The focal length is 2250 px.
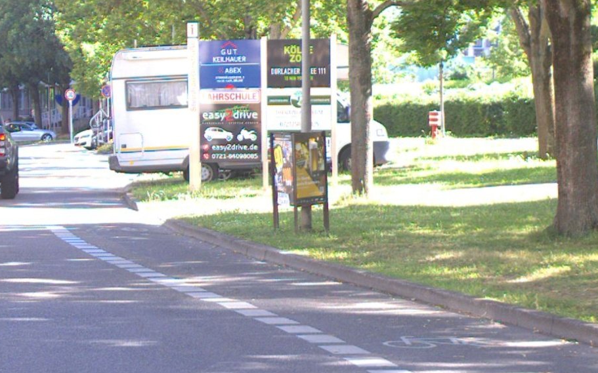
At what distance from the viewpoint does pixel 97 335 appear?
1573 cm

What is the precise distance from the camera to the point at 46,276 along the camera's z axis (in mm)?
21868

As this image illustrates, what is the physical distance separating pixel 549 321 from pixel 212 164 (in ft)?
84.4

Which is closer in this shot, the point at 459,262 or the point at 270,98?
the point at 459,262

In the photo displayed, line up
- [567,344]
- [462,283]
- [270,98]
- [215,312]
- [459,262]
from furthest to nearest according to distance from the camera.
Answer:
[270,98] > [459,262] > [462,283] > [215,312] > [567,344]

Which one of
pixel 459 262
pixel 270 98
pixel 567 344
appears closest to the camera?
pixel 567 344

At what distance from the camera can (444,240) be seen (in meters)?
25.9

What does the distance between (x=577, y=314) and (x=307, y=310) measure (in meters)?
2.26

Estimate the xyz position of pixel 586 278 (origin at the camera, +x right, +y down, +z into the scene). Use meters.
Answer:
(2.55, 0.81, 20.10)

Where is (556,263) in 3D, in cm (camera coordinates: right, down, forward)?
(249, 73, 2184)

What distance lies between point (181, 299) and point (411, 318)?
9.08 feet

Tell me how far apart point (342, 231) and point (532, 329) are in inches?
428

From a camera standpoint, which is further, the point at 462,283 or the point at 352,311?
the point at 462,283

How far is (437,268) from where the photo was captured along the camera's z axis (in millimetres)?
21793

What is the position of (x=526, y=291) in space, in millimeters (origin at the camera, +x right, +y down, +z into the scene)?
(1909, 878, 19028)

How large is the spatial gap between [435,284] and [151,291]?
101 inches

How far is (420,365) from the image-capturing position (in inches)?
555

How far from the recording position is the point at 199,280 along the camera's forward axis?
2169 cm

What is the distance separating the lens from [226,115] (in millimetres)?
41677

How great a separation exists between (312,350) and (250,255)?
34.8 ft

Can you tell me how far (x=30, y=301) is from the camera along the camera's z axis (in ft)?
62.5

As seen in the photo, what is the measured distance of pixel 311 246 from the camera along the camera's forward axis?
25249 millimetres

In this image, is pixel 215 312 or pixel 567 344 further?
pixel 215 312
